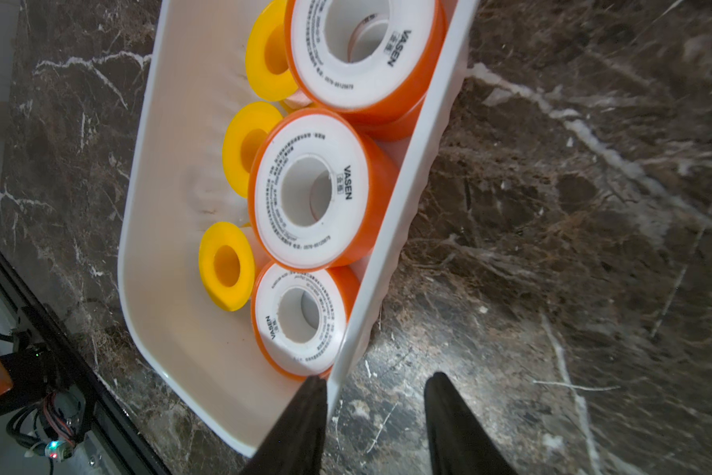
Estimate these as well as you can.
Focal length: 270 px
TCP correction for the sealing tape spool seen at (298, 175)	Left: 4.0 cm, up: 5.3 cm
fingertip aim correction toward the yellow spool seen at (259, 116)	Left: 7.5 cm, up: 7.6 cm
depth at the yellow spool seen at (259, 116)	16.8 cm
hand lateral shift for the white storage box seen at (195, 342)	Left: 11.7 cm
the sealing tape spool seen at (298, 175) forward distance from tips along the gripper's pointing direction	7.0 cm
